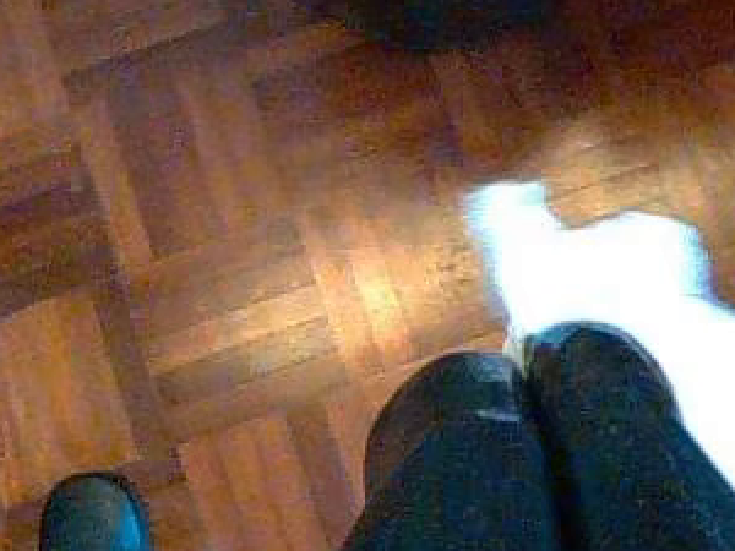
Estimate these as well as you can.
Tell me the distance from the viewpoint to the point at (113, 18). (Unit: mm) around 730 mm
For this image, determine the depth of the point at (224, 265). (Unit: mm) around 695 mm
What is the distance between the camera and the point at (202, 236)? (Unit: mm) around 700 mm
